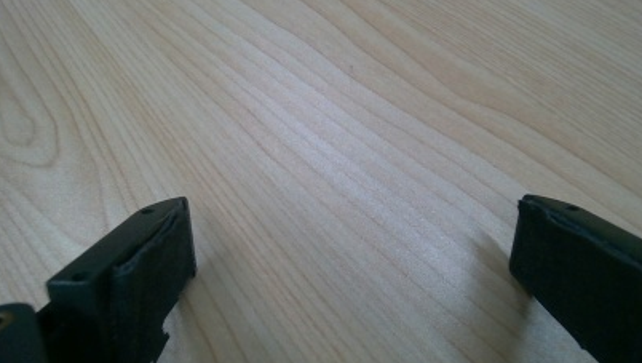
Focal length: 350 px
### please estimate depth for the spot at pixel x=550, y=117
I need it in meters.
0.125 m

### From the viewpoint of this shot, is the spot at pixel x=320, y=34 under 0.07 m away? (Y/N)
N

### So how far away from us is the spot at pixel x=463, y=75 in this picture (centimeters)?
13.4 cm

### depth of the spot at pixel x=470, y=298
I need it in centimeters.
9.6 cm

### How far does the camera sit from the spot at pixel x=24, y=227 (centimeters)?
10.3 cm

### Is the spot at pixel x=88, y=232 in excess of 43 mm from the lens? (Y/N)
Y

